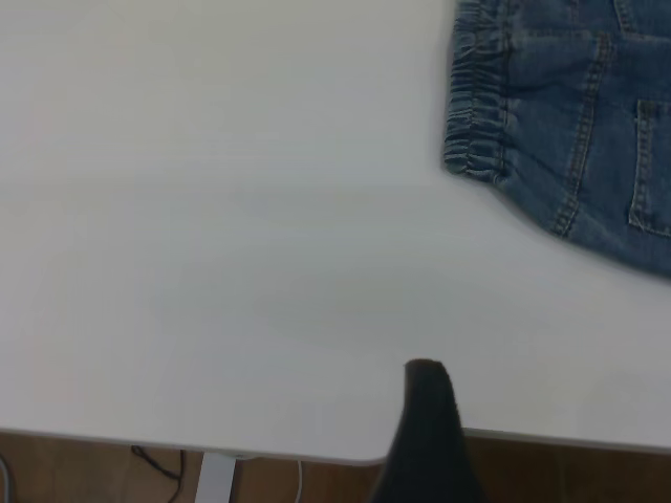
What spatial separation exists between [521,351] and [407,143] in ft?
0.605

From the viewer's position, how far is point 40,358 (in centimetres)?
41.3

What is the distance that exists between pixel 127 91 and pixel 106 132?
0.146 feet

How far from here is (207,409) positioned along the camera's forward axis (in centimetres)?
39.3

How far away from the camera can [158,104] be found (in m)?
0.525

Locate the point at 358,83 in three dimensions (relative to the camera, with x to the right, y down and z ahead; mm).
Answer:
(13, -145, 529)

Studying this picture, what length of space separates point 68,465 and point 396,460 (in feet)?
4.113

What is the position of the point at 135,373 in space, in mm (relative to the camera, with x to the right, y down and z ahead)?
(-130, 72, 406)

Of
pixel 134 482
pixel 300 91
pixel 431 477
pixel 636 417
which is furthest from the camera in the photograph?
pixel 134 482

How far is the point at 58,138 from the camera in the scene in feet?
1.670

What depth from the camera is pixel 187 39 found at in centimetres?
56.2

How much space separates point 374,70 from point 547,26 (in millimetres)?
137

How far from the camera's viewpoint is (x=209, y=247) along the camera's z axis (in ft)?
1.488

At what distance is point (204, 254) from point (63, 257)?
0.098 meters

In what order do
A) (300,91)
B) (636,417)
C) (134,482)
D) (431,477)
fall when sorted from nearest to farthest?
(431,477) < (636,417) < (300,91) < (134,482)

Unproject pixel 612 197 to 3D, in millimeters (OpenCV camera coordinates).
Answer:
(186, -42, 445)

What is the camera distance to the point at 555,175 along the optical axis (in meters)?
0.452

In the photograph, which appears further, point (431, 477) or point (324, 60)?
point (324, 60)

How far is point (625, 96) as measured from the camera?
47.8 centimetres

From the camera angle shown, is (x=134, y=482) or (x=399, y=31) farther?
(x=134, y=482)

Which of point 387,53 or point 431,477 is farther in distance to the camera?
point 387,53

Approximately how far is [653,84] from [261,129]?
0.298m

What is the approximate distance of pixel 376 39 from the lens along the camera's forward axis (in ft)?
1.814
